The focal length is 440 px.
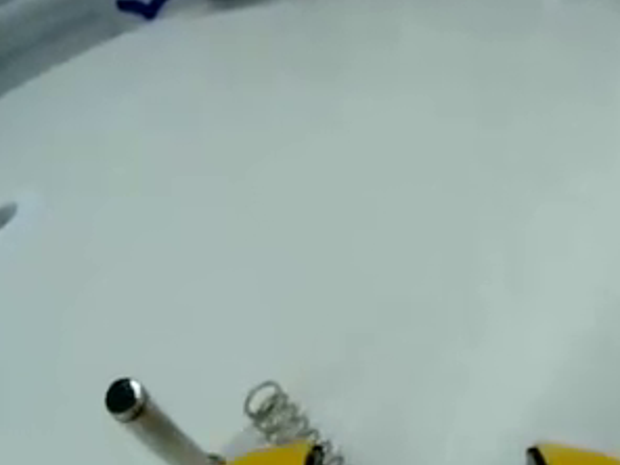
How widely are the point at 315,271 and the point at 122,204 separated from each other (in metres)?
0.153

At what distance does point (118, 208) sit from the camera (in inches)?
10.86

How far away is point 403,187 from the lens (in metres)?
0.243

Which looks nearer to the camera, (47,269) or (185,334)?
(185,334)

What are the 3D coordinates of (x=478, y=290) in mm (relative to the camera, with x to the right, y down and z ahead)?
(71, 25, 178)

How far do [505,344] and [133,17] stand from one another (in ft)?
7.090

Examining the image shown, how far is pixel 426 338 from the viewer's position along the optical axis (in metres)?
0.164

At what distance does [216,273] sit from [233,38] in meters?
0.463

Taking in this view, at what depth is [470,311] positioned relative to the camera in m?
0.170

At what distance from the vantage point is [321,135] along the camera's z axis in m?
0.304

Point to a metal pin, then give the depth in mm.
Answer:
(156,428), 101 mm

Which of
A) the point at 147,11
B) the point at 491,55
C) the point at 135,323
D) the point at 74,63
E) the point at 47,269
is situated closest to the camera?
the point at 135,323

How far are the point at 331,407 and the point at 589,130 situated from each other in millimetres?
264

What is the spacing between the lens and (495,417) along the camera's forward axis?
5.21 inches

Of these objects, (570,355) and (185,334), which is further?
(185,334)

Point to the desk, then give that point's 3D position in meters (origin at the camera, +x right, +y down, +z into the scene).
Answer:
(474, 147), at (0.103, -0.055, 0.267)

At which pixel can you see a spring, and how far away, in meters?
(281,415), 0.148 meters

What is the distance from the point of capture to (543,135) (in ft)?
0.885

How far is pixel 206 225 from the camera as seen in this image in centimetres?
24.4

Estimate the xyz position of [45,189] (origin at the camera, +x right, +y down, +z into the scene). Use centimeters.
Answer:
(-22.4, -3.5, 32.2)
